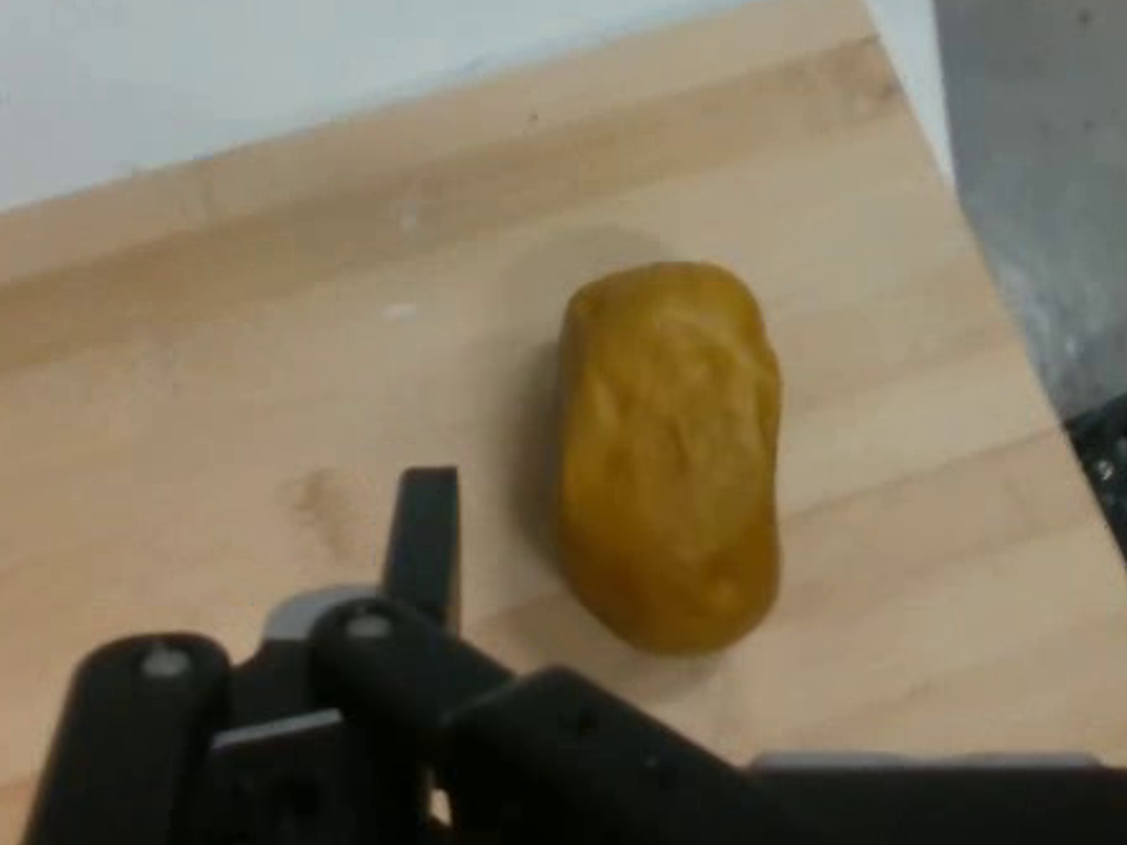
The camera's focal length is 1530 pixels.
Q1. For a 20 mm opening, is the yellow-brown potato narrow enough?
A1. no

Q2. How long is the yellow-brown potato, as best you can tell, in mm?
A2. 88

